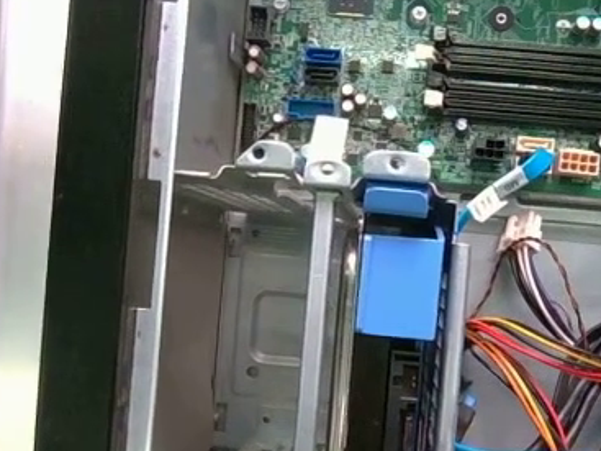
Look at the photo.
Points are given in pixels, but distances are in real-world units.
> need distance pixel column 339, row 27 to pixel column 413, row 338
around 19.0 cm
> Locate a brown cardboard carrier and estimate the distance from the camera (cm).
not in frame
> Which one is more in the foreground, pixel column 112, row 220 or pixel column 526, row 64?
pixel column 112, row 220
> What's the depth of the blue plastic carrier in this frame?
around 16.6 cm
